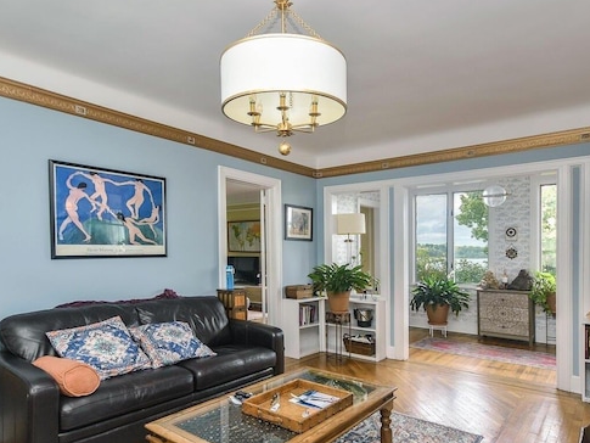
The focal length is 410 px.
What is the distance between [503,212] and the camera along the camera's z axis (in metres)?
6.15

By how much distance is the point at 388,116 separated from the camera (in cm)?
406

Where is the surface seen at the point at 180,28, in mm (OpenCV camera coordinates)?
(-678, -1144, 2486)

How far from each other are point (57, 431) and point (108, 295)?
1292 mm

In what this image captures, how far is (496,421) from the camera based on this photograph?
3.06m

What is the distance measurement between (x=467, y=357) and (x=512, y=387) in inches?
45.1

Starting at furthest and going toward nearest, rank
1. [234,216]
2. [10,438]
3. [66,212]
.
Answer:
1. [234,216]
2. [66,212]
3. [10,438]

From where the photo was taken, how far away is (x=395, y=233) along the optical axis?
4.92 metres

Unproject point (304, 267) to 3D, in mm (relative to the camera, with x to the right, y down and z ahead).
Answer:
(134, 610, 5433)

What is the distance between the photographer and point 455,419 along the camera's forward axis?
3097 millimetres

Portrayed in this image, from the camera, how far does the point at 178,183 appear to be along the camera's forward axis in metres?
3.90

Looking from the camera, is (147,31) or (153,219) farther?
(153,219)

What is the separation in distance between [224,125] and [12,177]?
202cm

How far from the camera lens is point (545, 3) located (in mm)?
2192

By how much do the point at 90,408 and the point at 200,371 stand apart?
2.49 feet

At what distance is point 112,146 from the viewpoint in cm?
343

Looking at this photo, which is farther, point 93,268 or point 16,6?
point 93,268

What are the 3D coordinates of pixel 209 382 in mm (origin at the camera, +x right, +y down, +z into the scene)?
(-610, 1161, 2929)

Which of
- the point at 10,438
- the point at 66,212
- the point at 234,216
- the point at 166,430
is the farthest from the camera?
the point at 234,216

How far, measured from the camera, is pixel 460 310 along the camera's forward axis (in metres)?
6.27

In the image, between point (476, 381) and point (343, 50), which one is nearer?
point (343, 50)

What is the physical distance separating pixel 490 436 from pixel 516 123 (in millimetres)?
2960

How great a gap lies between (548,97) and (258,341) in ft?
10.8
